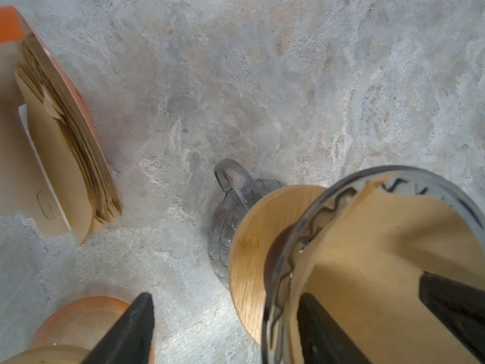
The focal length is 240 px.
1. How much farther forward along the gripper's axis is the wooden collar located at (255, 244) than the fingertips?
4.9 cm along the approach axis.
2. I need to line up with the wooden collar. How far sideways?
For the wooden collar: 1.7 cm to the right.
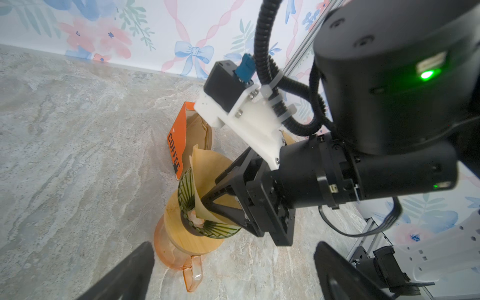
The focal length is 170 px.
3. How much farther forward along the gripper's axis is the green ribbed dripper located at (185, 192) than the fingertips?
9.8 cm along the approach axis.
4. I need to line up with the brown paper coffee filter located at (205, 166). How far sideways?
For the brown paper coffee filter located at (205, 166): 3.8 cm to the left.
